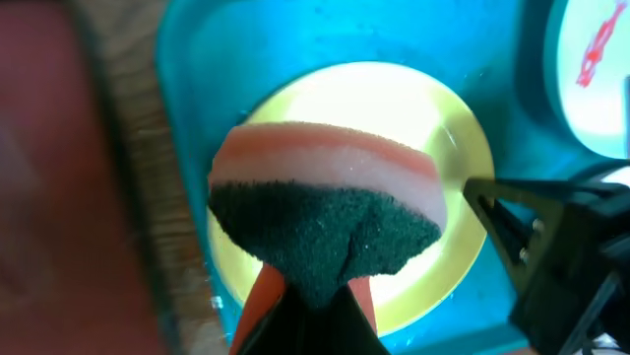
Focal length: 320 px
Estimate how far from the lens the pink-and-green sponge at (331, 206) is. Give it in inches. 3 in
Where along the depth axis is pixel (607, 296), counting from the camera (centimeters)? 13 cm
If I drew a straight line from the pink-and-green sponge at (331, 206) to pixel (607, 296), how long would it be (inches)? 5 in
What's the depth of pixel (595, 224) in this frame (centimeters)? 14 cm
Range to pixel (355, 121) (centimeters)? 20 cm
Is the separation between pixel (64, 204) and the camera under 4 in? No
